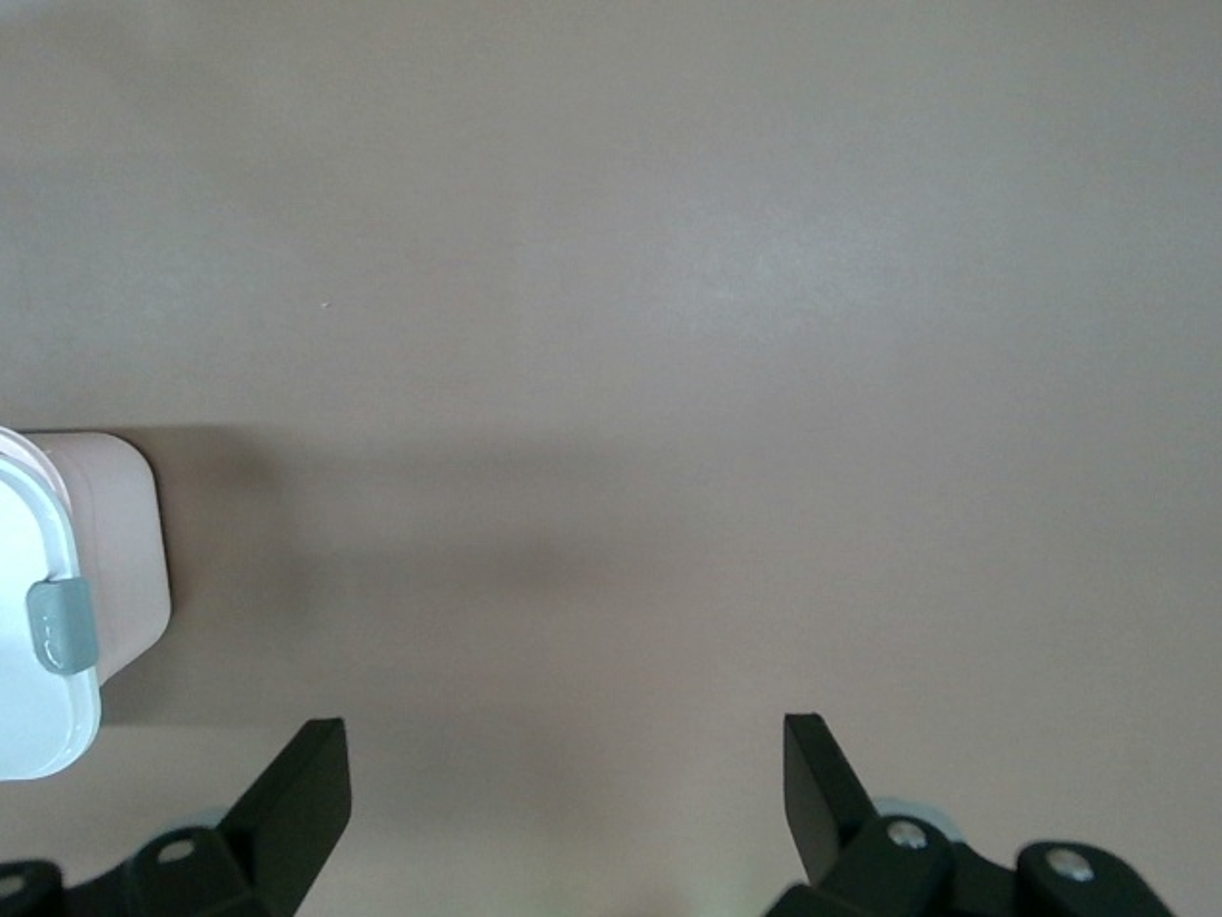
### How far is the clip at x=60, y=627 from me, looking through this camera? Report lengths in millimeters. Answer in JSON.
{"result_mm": 488}

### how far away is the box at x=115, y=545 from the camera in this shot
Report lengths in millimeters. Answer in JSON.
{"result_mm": 558}

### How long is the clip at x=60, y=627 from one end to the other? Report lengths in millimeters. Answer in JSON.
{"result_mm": 67}

